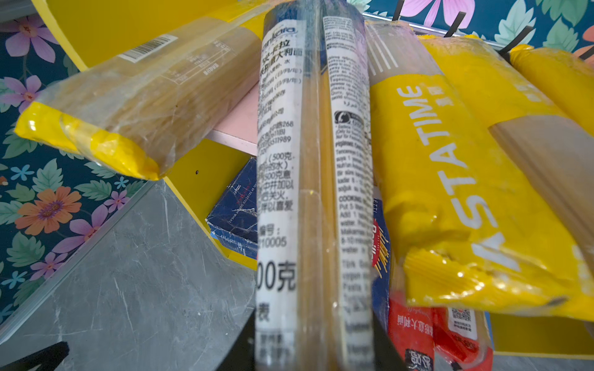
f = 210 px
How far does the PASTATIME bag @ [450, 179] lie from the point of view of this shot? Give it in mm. 97 mm.
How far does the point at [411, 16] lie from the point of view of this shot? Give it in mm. 328 mm.
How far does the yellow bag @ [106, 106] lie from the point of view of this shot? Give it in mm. 109 mm.
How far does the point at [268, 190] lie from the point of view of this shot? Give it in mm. 78 mm.
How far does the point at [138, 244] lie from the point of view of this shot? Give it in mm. 493 mm.
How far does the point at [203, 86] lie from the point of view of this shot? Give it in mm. 136 mm.
